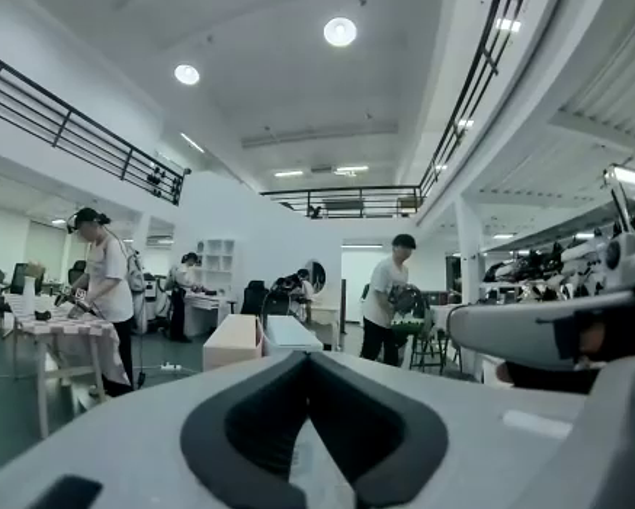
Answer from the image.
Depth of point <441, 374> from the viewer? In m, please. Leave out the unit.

2.43

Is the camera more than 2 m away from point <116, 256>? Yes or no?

no

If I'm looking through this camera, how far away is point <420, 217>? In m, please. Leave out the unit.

4.60

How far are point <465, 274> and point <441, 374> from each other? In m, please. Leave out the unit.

1.31

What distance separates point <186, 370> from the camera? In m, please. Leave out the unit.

2.20

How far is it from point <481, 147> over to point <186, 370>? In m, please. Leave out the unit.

4.18

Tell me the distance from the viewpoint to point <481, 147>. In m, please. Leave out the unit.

1.91

